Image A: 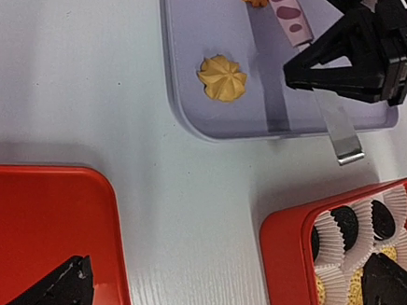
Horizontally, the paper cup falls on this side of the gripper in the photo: right
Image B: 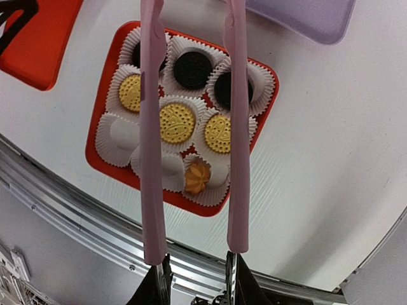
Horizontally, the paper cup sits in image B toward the left.
